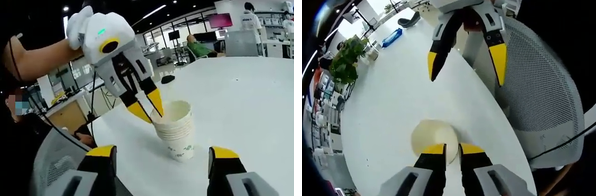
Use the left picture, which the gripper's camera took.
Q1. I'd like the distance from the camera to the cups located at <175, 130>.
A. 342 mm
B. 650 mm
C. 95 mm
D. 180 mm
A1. D

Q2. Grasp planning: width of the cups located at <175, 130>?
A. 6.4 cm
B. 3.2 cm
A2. A

